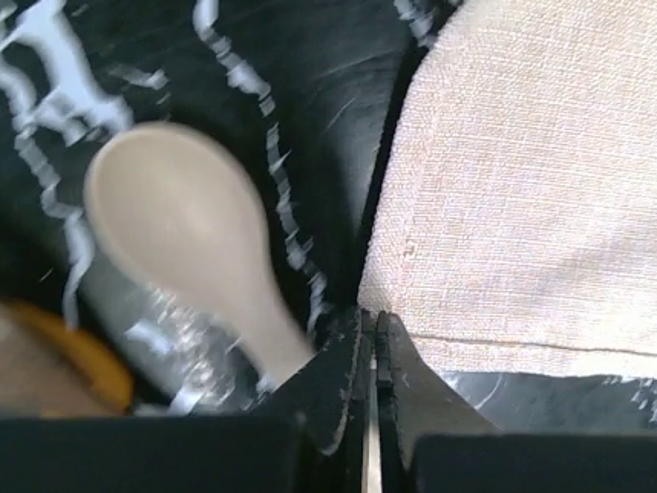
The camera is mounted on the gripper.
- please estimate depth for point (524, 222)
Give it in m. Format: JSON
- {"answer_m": 0.151}
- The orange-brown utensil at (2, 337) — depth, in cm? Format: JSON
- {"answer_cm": 13.2}
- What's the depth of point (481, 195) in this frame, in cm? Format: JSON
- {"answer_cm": 14.9}
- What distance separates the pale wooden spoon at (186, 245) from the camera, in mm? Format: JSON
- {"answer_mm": 140}
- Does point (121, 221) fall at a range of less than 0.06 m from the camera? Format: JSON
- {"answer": false}
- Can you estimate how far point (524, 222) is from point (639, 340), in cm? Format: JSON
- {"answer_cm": 5.0}
